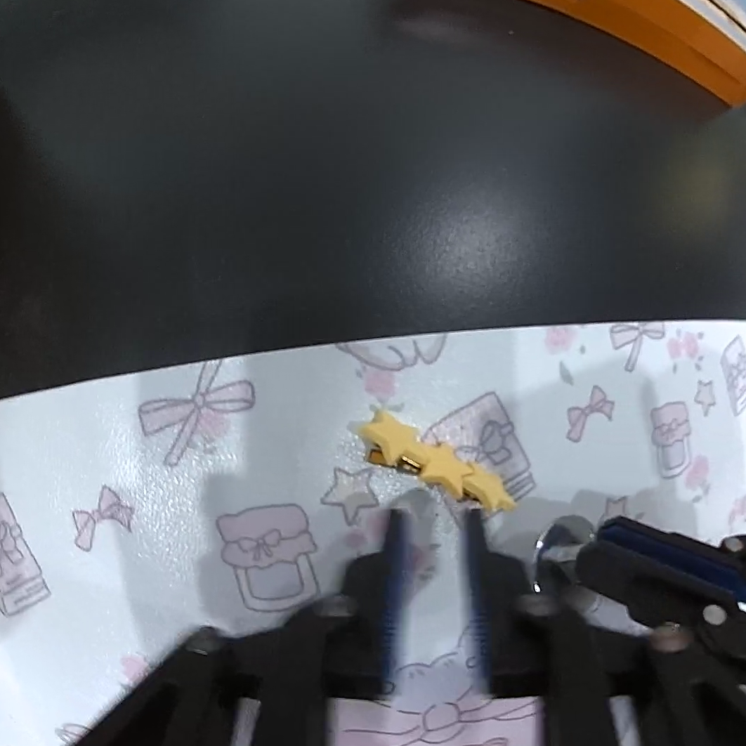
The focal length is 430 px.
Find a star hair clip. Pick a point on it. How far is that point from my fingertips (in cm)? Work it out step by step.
Where the fingertips would meet: pixel (431, 524), depth ≈ 13.1 cm
Star hair clip: pixel (435, 462), depth ≈ 14.3 cm
Forward = object depth - fingertip depth = 14.3 - 13.1 = 1.2 cm
Right of the fingertips ≈ 0.1 cm
Down from the fingertips ≈ -1.8 cm
Total distance = sqrt(forward^2 + right^2 + down^2) = sqrt(1.2^2 + 0.1^2 + (-1.8)^2) = 2.2 cm
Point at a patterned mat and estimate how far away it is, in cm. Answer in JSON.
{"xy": [142, 508], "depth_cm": 11.7}
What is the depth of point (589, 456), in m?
0.175
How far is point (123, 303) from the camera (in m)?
0.116
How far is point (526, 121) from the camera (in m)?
0.174
